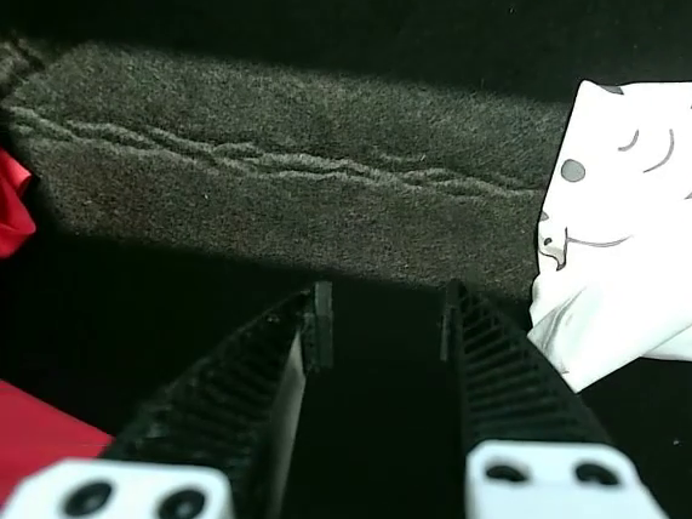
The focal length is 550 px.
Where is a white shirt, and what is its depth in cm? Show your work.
Position in the image: (659, 257)
Edges: (652, 83), (652, 358)
Size in the image = 358 − 83 = 275 px
Actual size ≈ 12.4 cm
Depth = focal length × actual size / size in the image = 550 × 12.4 / 275 = 24.8 cm
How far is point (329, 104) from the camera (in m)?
0.231
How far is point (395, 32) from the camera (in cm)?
22.5
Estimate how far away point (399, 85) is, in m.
0.230
